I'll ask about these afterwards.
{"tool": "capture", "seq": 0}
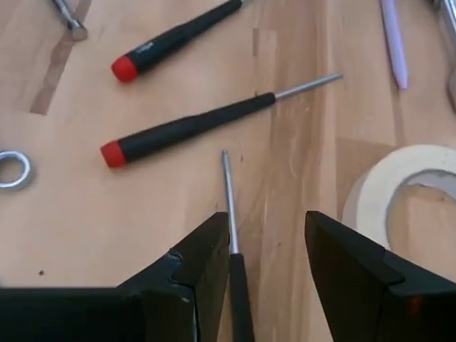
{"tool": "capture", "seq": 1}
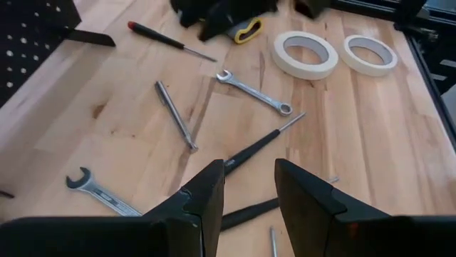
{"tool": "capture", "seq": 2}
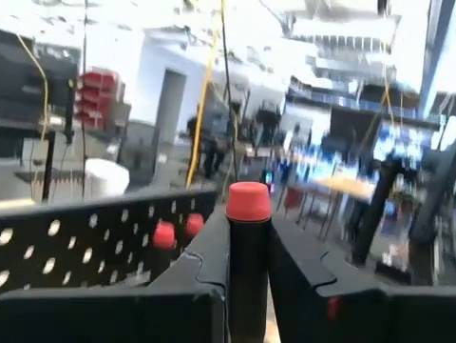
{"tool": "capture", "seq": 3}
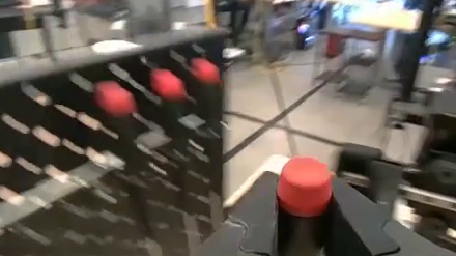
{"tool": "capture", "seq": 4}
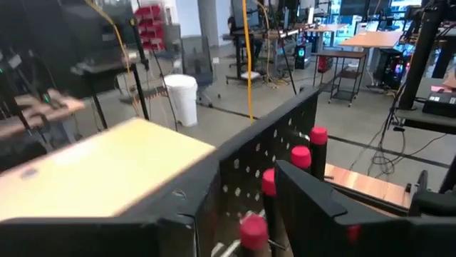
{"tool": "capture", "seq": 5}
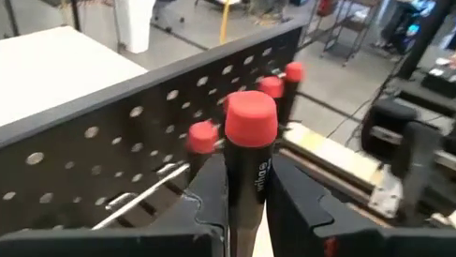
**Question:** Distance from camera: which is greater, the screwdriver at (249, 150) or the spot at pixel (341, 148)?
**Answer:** The spot at pixel (341, 148) sits farther back.

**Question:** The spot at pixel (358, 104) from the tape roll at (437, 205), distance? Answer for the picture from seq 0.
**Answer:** 8.3 cm

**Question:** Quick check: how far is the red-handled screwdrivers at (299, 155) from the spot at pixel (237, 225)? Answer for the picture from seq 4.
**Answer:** My estimate is 6.9 cm.

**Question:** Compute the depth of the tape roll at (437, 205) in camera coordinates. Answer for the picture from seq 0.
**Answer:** Maybe 18.7 cm.

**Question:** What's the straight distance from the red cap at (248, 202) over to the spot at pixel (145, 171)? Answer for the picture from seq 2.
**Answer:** Straight line: 370.4 cm.

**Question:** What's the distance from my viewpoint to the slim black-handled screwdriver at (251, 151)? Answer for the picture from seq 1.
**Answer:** 28.3 cm from the camera.

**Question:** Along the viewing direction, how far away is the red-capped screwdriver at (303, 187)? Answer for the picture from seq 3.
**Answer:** It's about 8.4 cm away.

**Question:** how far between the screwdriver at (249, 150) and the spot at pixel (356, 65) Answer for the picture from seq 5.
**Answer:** Approximately 401.9 cm.

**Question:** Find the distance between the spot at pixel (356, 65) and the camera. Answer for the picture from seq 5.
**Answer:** About 370.7 cm.

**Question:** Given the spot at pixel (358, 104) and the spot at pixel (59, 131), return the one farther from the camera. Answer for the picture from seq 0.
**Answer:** The spot at pixel (358, 104) is deeper.

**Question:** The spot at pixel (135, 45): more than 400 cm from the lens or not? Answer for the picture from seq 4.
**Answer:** No

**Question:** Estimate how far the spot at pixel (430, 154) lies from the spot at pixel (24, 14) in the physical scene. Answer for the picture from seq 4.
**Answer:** The distance is about 456.3 cm.

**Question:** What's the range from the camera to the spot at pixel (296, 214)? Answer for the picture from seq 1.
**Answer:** Its depth is about 8.0 cm.

